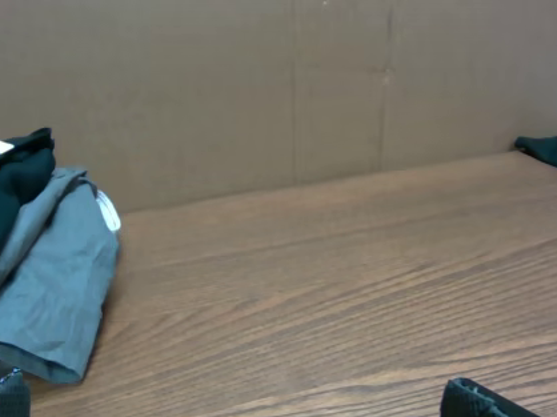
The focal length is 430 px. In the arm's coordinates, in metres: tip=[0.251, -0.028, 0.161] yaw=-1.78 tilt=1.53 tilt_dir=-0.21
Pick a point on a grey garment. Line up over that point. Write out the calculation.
Grey garment: at (29, 332)
Spot straight below the gripper: below the picture
Offset right in the picture ≈ -0.155 m
Offset up in the picture ≈ 0.172 m
Picture right, in the arm's axes = (cos(yaw), sin(yaw)) = (cos(-1.78), sin(-1.78)) = (-0.208, -0.978)
Picture up, in the arm's axes = (-sin(yaw), cos(yaw)) = (0.978, -0.208)
Move = offset right × picture right + offset up × picture up = -0.155 × (-0.208, -0.978) + 0.172 × (0.978, -0.208) = (0.200, 0.116) m
New position = tip + move = (0.251, -0.028) + (0.200, 0.116) = (0.451, 0.088) m
Distance to move = √(0.200² + 0.116²) = 0.231 m
Lined up before moving (within 0.02 m)? 0.231 ≥ 0.02, so no
